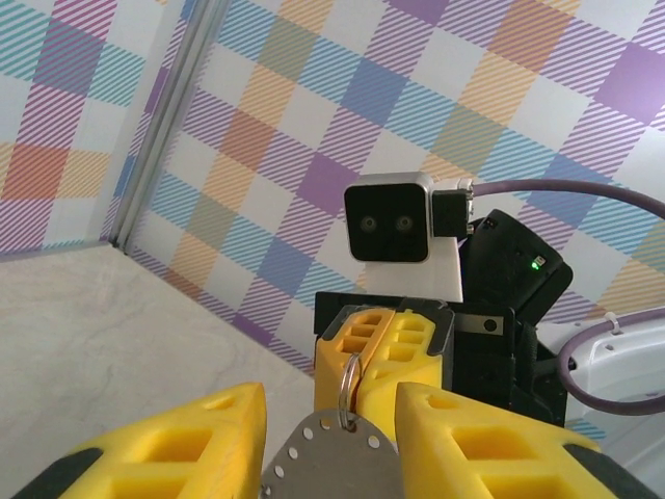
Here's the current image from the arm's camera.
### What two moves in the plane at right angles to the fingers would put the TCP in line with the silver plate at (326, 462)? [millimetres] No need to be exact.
left by 1 mm and down by 46 mm

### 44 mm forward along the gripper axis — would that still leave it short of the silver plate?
no

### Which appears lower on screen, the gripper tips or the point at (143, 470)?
the point at (143, 470)

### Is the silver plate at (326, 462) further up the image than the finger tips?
no

